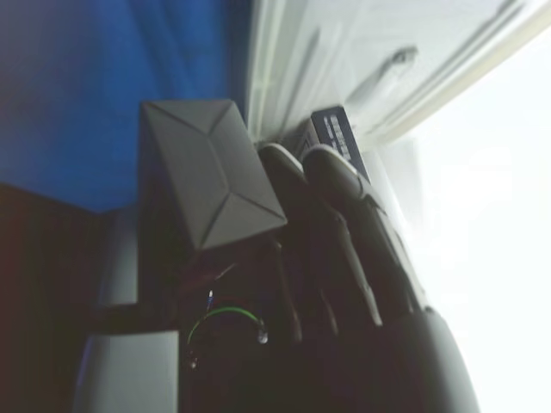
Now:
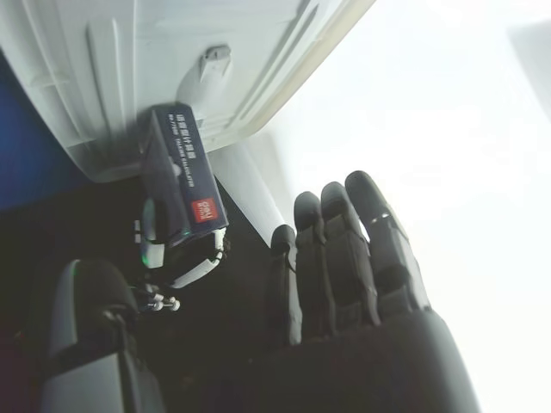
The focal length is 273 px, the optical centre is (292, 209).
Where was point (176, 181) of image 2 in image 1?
moved
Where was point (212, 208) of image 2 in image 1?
moved
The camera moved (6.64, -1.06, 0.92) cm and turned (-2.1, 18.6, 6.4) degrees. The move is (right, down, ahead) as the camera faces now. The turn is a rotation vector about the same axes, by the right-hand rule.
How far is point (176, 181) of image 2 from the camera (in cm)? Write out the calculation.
Match in image 1: it moved, so can't triangulate
Depth ≈ 25.7 cm
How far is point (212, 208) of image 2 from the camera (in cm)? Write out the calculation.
Match in image 1: it moved, so can't triangulate
Depth ≈ 26.7 cm
